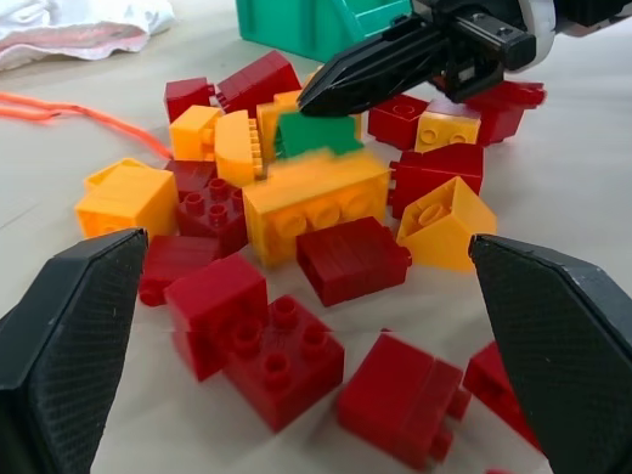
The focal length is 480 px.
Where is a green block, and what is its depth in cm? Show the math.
Position in the image: (302, 134)
Edges: (276, 136), (354, 131)
Apparent size = sqrt((354 - 276)**2 + (136 - 131)**2) = 78 px
Real size ~ 3.9 cm
Depth = focal length * real size / apparent size = 480 * 3.9 / 78 = 24.0 cm
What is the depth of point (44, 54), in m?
0.455
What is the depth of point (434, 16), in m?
0.217
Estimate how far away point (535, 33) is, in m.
0.207
